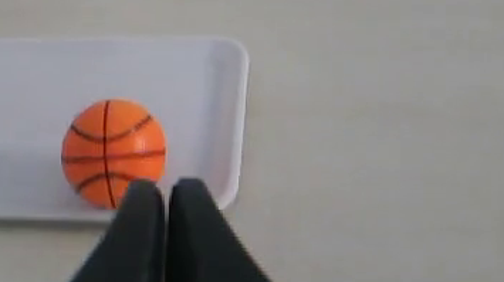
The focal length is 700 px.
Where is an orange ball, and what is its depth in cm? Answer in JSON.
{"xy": [114, 145], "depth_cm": 38.1}
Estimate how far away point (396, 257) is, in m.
0.361
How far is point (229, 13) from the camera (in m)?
0.601
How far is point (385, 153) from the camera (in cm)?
42.8
